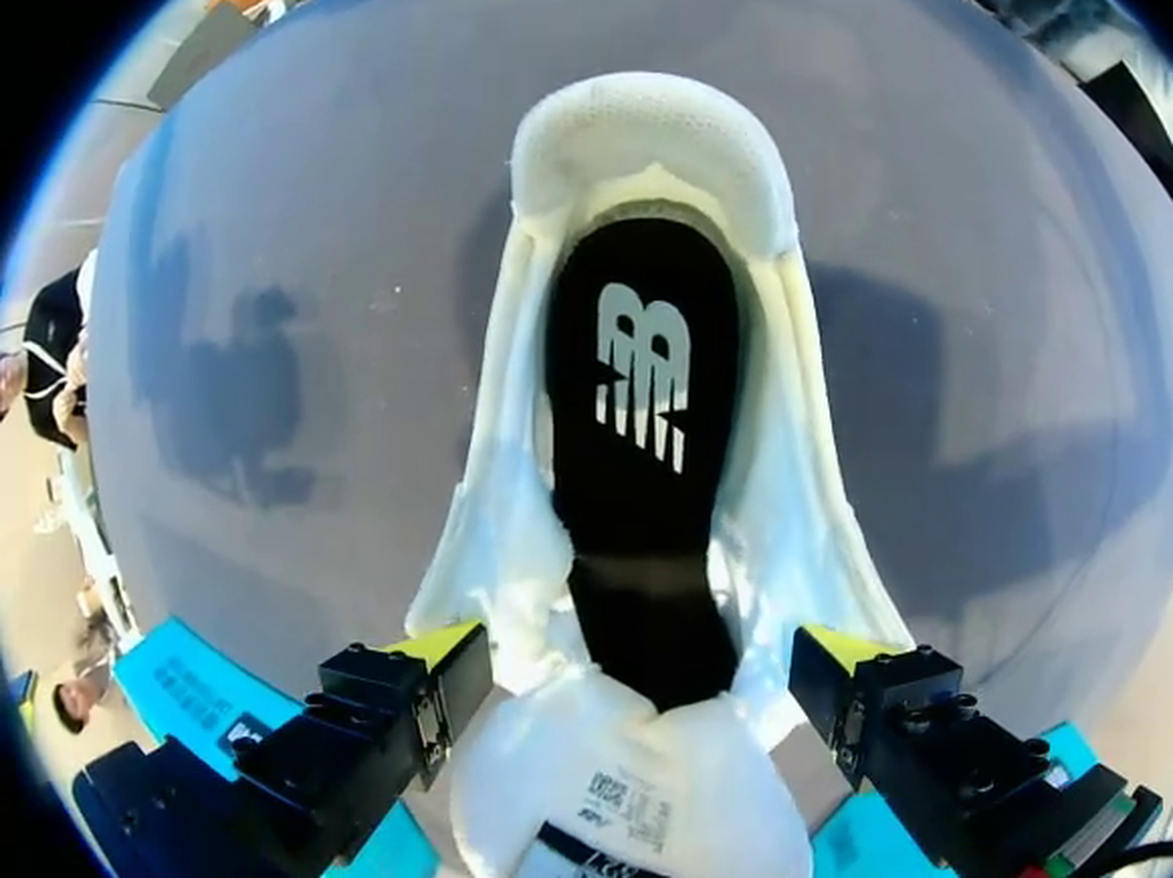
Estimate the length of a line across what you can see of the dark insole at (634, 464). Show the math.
True size ≈ 5.7 cm
Edge pixels: (554, 464), (723, 464)
Size in the image = 723 − 554 = 169 px
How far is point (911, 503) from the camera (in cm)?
18.1
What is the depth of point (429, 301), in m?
0.165
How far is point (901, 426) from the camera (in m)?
0.171
